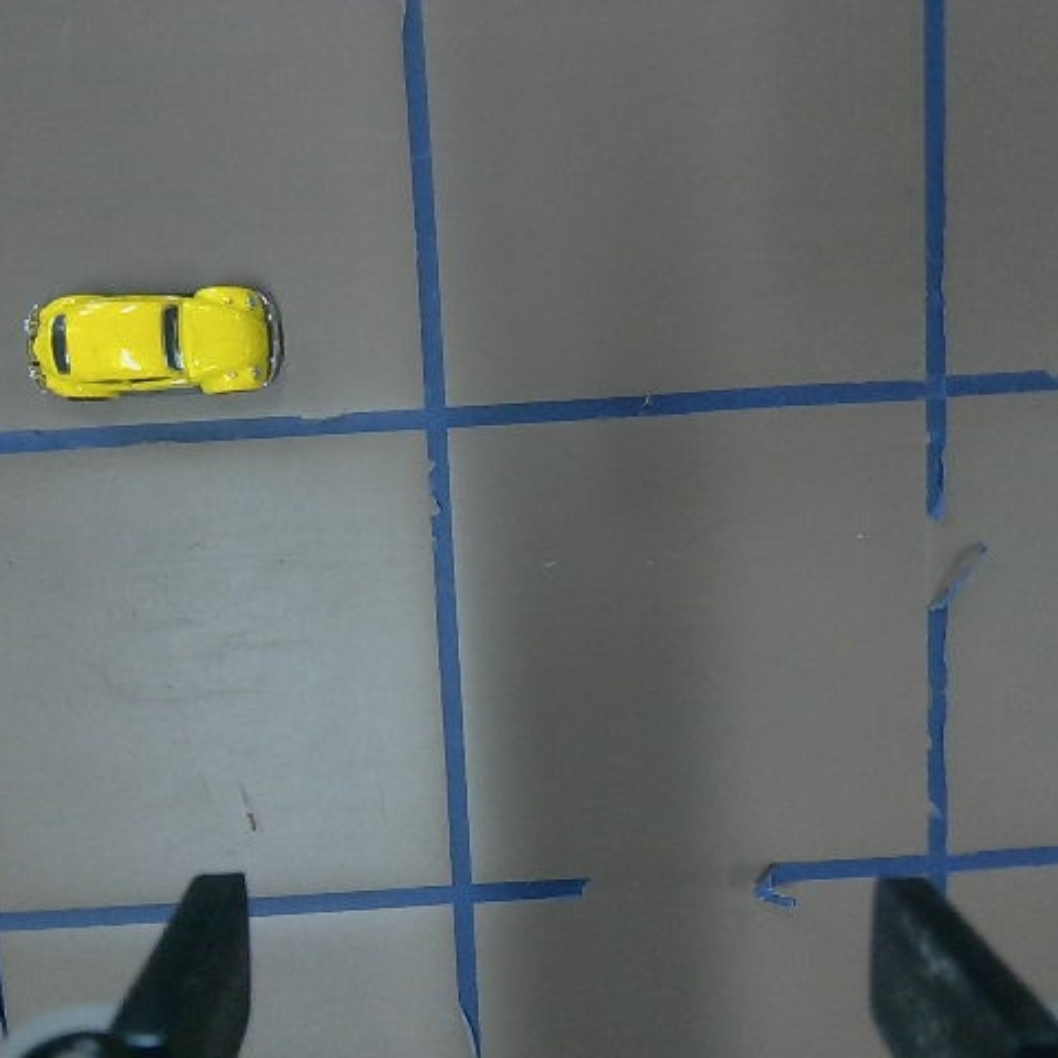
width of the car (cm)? ~4.1cm
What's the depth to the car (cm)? ~44.7cm
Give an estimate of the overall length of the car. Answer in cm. ~11.1cm
